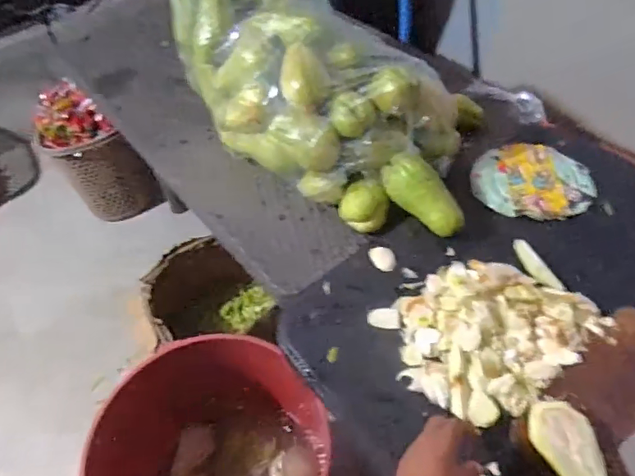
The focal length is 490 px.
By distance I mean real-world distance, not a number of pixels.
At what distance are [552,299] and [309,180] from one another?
0.478 meters

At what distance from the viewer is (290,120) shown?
0.889m

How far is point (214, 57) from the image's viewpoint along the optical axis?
98.3cm

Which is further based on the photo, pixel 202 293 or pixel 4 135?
pixel 4 135

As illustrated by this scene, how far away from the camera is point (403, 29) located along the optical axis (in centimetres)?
167.0

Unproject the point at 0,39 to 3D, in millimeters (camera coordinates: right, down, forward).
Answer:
(-1482, -926, 2280)

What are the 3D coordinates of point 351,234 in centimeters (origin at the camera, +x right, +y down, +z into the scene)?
(6.5, -0.7, 93.6)

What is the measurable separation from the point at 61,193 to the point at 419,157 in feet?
6.477

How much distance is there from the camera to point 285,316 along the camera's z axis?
2.649 feet

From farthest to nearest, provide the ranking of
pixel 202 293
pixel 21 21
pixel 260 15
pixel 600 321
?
1. pixel 21 21
2. pixel 202 293
3. pixel 260 15
4. pixel 600 321

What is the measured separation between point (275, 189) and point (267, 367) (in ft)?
1.536

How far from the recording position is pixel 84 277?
7.538 ft

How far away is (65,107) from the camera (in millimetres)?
1803

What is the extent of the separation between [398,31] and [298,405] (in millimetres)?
1271

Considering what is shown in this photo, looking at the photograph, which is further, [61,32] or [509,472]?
[61,32]

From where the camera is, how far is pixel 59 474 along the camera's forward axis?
1.487 m

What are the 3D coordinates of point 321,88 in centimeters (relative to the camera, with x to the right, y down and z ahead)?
(0.7, -26.9, 87.7)

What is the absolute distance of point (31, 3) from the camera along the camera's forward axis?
2325 mm

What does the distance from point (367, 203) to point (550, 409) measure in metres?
0.441

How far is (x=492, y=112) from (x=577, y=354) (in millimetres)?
634

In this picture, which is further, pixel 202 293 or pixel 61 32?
pixel 61 32

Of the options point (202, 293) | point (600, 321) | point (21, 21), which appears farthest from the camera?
point (21, 21)

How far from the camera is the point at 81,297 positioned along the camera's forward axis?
7.530 feet
